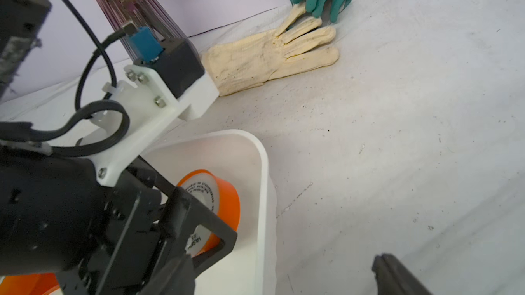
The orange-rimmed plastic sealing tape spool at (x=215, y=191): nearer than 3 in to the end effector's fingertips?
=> no
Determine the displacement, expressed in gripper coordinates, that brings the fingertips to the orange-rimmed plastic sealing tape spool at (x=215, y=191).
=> left by 2.2 in, down by 2.4 in and forward by 4.3 in
